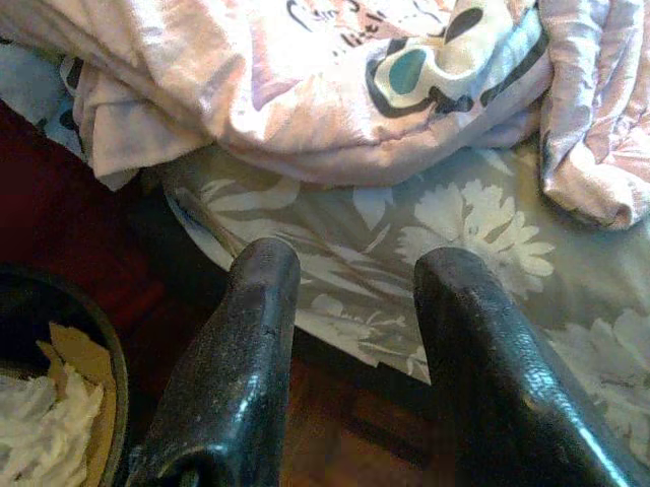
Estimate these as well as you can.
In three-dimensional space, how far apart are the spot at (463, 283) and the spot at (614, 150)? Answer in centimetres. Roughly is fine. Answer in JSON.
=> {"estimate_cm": 25}
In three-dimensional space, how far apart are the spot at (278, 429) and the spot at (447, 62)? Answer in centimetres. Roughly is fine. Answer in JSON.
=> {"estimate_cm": 22}
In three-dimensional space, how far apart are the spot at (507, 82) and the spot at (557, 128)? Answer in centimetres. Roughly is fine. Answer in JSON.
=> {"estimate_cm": 4}
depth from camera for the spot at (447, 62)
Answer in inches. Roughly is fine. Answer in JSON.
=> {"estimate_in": 9}
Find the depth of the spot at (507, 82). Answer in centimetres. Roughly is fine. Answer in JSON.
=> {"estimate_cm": 23}
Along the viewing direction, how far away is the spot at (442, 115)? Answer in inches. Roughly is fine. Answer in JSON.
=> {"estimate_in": 9}
